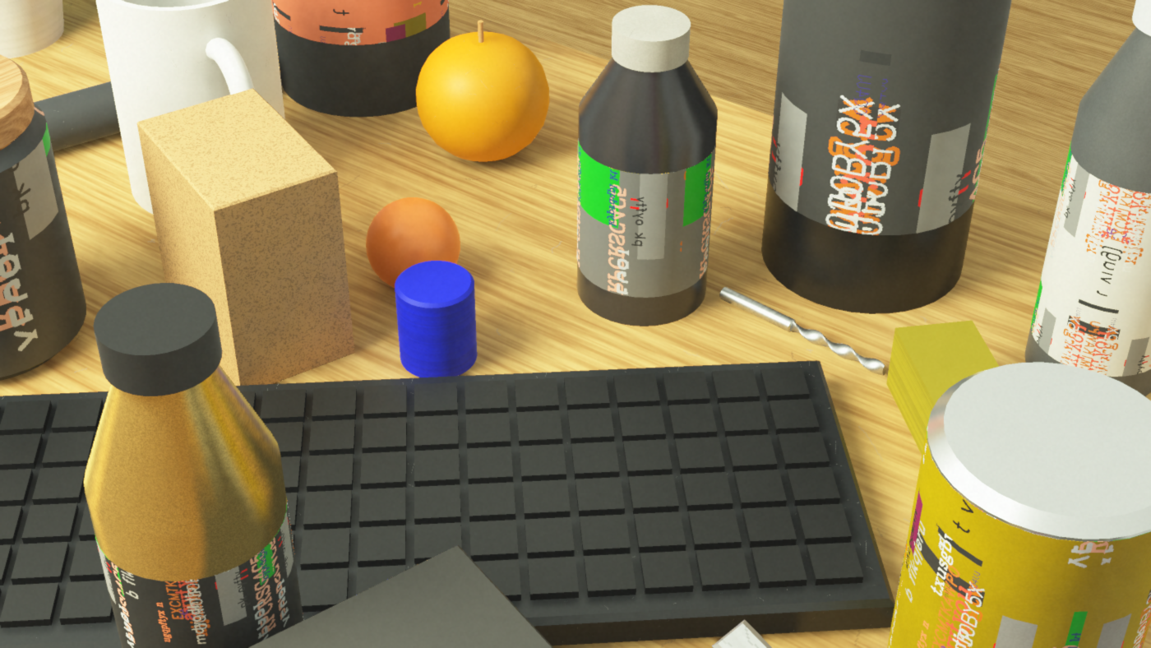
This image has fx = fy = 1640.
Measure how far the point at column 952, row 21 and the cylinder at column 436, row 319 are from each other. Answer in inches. 8.8 inches
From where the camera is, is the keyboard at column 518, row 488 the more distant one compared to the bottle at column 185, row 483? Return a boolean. True
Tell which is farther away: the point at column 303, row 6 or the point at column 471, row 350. The point at column 303, row 6
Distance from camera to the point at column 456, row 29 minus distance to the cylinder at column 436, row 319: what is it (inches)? 10.2 inches
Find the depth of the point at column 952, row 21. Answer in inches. 24.0 inches
